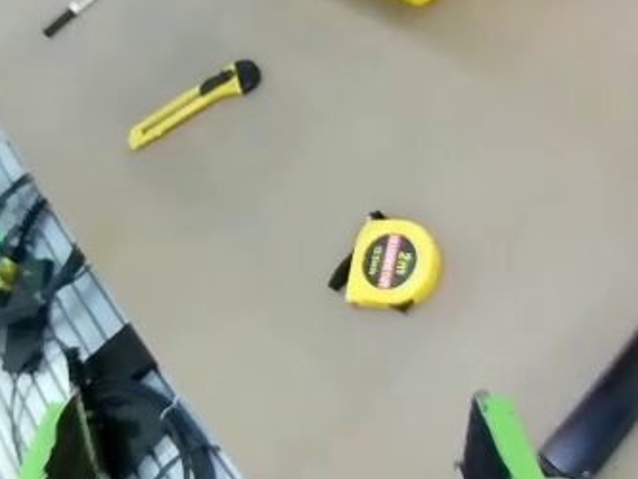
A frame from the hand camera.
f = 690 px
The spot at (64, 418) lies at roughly twelve centimetres from the camera.
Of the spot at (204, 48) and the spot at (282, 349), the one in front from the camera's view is the spot at (282, 349).
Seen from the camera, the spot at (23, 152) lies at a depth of seventy-three centimetres.
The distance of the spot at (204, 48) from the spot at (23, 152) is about twenty-five centimetres.
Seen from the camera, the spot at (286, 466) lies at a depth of forty-seven centimetres.
